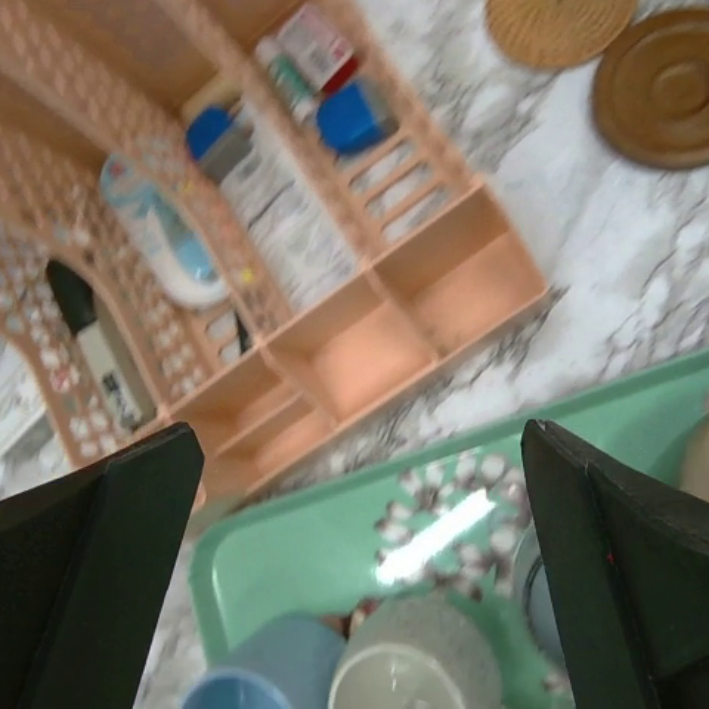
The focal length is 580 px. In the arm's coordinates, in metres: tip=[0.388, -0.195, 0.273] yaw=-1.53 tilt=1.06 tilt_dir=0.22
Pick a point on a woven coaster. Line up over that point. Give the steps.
Woven coaster: at (541, 33)
Going straight down, the gripper lands at: (490, 446)
Gap right in the image ≈ 0.048 m
Gap up in the image ≈ 0.289 m
Image right, in the arm's axes = (cos(yaw), sin(yaw)) = (cos(-1.53), sin(-1.53)) = (0.041, -0.999)
Image up, in the arm's axes = (-sin(yaw), cos(yaw)) = (0.999, 0.041)
Move = gap right * image right + gap up * image up = 0.048 * (0.041, -0.999) + 0.289 * (0.999, 0.041) = (0.291, -0.036) m
Target = tip + move = (0.388, -0.195) + (0.291, -0.036) = (0.679, -0.231) m
Length of the move = sqrt(0.291^2 + (-0.036)^2) = 0.293 m
Lined up already (within 0.02 m)? 0.293 >= 0.02, so no
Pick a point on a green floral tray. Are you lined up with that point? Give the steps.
Green floral tray: at (430, 517)
Going straight down, the gripper lands at: (490, 446)
Gap right in the image ≈ -0.042 m
Gap up in the image ≈ -0.048 m
Image right, in the arm's axes = (cos(yaw), sin(yaw)) = (cos(-1.53), sin(-1.53)) = (0.041, -0.999)
Image up, in the arm's axes = (-sin(yaw), cos(yaw)) = (0.999, 0.041)
Move = gap right * image right + gap up * image up = -0.042 * (0.041, -0.999) + (-0.048) * (0.999, 0.041) = (-0.050, 0.040) m
Target = tip + move = (0.388, -0.195) + (-0.050, 0.040) = (0.338, -0.155) m
Length of the move = sqrt((-0.050)^2 + 0.040^2) = 0.064 m
Lined up (within 0.02 m)? 0.064 >= 0.02, so no
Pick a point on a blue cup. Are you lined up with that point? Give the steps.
Blue cup: at (282, 668)
Going straight down, the gripper lands at: (490, 446)
Gap right in the image ≈ -0.117 m
Gap up in the image ≈ -0.130 m
Image right, in the arm's axes = (cos(yaw), sin(yaw)) = (cos(-1.53), sin(-1.53)) = (0.041, -0.999)
Image up, in the arm's axes = (-sin(yaw), cos(yaw)) = (0.999, 0.041)
Move = gap right * image right + gap up * image up = -0.117 * (0.041, -0.999) + (-0.130) * (0.999, 0.041) = (-0.135, 0.112) m
Target = tip + move = (0.388, -0.195) + (-0.135, 0.112) = (0.253, -0.083) m
Length of the move = sqrt((-0.135)^2 + 0.112^2) = 0.175 m
Lined up (within 0.02 m)? 0.175 >= 0.02, so no
